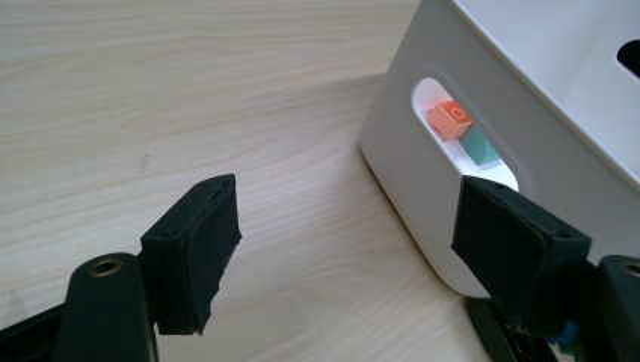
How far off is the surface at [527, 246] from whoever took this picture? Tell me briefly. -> 0.073 m or so.
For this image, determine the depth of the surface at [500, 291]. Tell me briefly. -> The camera is 0.082 m from the surface at [500, 291].
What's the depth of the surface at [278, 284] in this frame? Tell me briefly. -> The depth is 0.214 m.
